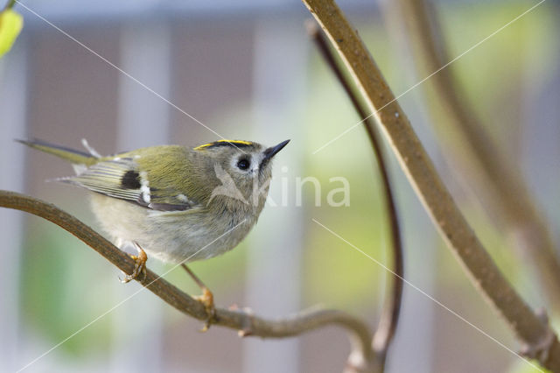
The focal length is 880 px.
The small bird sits 11.6 inches from the camera.
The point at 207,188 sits 11.7 inches from the camera.
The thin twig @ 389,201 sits 9.4 inches from the camera.
